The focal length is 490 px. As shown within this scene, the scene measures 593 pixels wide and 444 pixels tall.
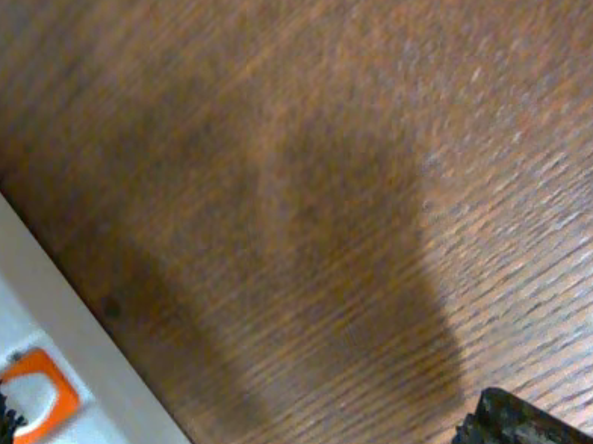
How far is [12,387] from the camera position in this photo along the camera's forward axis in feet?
0.321

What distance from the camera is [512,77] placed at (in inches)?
3.85

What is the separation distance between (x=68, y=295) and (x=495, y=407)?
0.094m

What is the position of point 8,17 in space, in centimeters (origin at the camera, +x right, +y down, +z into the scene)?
(-6.8, -4.9, 11.0)

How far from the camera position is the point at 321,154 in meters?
0.105

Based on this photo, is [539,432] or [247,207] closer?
[539,432]

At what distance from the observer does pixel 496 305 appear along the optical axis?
4.13 inches

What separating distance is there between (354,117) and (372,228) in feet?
0.077

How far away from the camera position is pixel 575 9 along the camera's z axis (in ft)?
0.310

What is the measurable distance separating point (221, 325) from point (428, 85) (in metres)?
0.069

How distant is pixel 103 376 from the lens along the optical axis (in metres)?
0.107

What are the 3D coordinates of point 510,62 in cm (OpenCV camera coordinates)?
(4.0, -3.0, 9.7)

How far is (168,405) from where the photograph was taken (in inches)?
4.72

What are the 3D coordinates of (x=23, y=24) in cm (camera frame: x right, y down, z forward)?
(-6.4, -4.7, 11.0)

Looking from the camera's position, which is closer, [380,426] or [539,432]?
[539,432]

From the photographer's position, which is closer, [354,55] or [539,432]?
[539,432]

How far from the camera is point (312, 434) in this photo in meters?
0.115

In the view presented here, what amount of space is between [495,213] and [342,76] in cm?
4.1

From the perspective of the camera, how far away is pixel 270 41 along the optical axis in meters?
0.103

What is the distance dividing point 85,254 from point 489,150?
0.094 m

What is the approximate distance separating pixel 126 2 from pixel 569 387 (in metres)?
0.124
